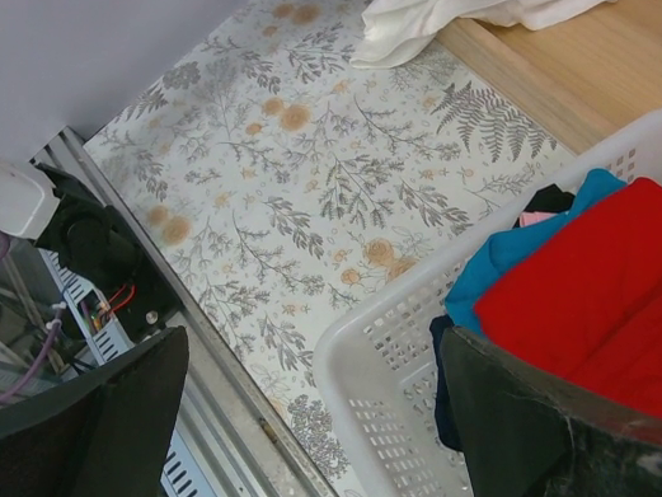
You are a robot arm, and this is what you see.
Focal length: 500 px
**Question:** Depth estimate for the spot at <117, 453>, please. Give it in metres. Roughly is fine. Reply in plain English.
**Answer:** The spot at <117, 453> sits 0.09 metres from the camera.

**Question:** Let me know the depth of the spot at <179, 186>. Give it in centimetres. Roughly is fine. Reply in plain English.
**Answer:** The range from the camera to the spot at <179, 186> is 63 centimetres.

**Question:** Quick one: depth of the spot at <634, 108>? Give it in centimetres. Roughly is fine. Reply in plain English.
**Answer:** Looking through the camera, the spot at <634, 108> is about 49 centimetres away.

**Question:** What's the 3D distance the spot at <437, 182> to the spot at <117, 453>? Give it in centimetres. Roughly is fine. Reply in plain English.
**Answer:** The actual distance between the spot at <437, 182> and the spot at <117, 453> is close to 47 centimetres.

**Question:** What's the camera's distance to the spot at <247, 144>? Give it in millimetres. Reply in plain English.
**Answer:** From the lens, the spot at <247, 144> is about 628 millimetres away.

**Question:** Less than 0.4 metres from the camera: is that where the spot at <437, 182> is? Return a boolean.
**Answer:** False

